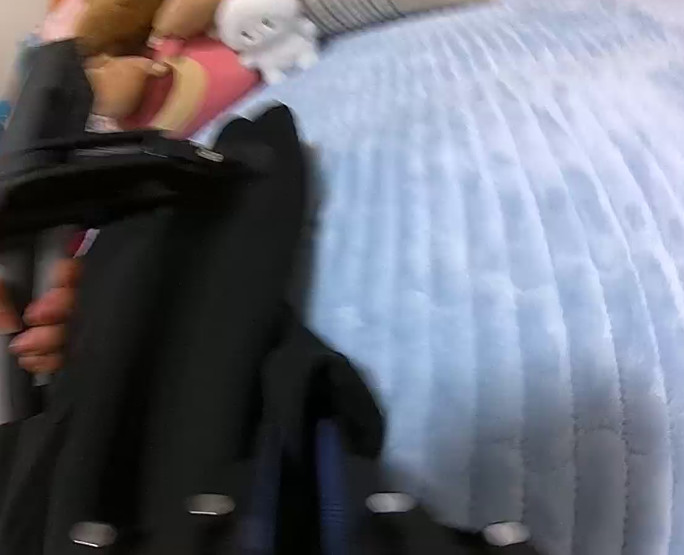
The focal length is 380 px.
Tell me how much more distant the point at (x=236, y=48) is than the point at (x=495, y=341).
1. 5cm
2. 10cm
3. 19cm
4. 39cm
4
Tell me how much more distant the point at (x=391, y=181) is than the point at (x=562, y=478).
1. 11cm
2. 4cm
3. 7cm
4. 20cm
1
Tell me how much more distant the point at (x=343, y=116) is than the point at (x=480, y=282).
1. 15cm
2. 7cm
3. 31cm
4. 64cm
1
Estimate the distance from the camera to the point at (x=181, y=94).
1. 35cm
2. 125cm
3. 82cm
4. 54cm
4
